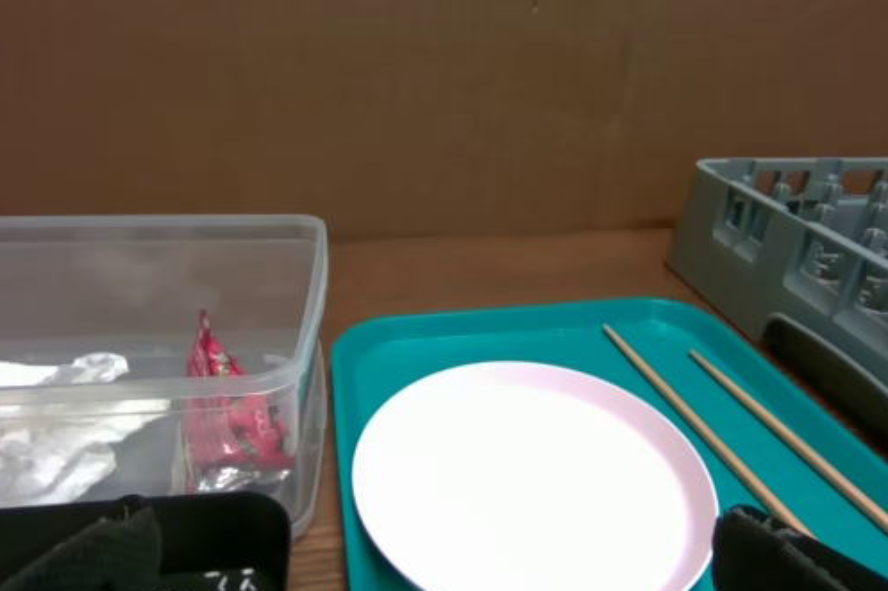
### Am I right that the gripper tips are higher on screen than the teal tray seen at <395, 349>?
no

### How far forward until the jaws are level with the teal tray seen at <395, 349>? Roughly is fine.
about 0.31 meters

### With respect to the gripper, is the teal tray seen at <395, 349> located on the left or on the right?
left

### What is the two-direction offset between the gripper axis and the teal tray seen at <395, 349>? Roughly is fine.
0.03 meters to the left; 0.13 meters down

